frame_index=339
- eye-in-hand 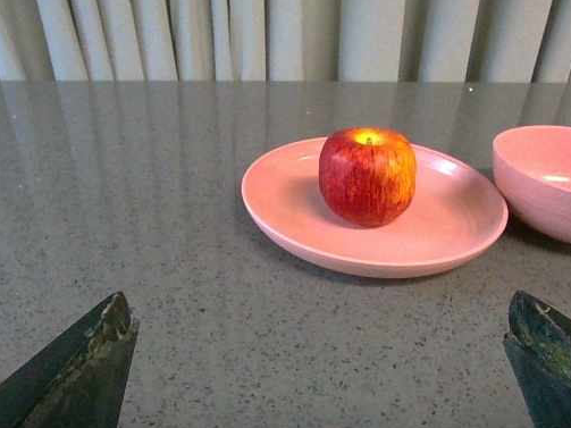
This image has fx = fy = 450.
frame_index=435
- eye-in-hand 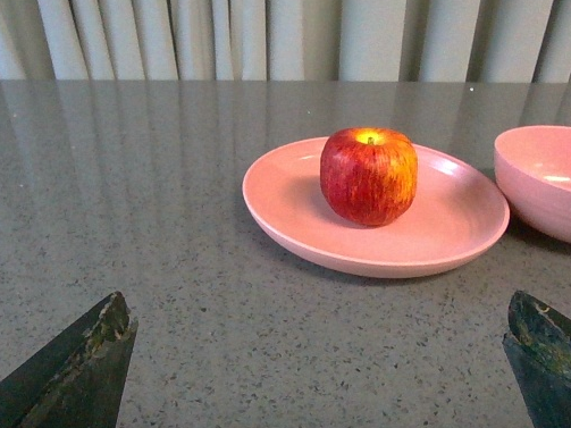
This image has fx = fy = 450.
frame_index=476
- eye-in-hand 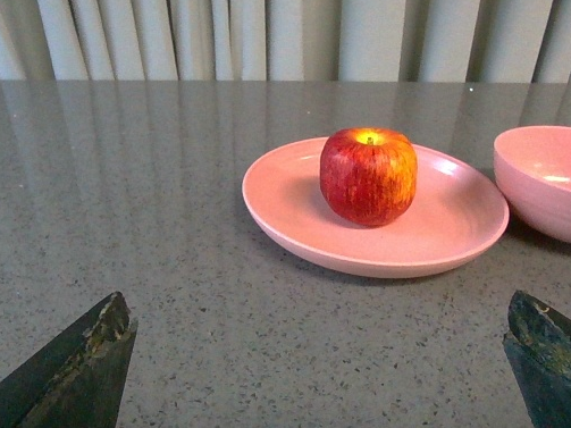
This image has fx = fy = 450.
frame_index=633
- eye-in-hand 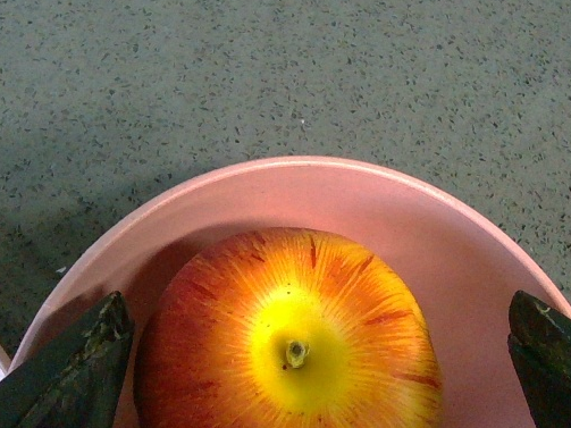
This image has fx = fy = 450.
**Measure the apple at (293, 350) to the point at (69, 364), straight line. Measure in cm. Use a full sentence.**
The distance separating the apple at (293, 350) and the point at (69, 364) is roughly 4.0 cm.

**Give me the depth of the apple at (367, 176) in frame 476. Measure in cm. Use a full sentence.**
In camera coordinates, the apple at (367, 176) in frame 476 has a depth of 29.7 cm.

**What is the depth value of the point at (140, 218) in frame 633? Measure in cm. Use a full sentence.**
Seen from the camera, the point at (140, 218) in frame 633 lies at a depth of 10.6 cm.

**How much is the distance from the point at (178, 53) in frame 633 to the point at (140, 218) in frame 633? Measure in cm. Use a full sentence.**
The straight-line distance between the point at (178, 53) in frame 633 and the point at (140, 218) in frame 633 is 12.4 cm.

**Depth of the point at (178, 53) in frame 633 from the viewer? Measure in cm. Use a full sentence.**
The estimated depth of the point at (178, 53) in frame 633 from the camera is 20.4 cm.

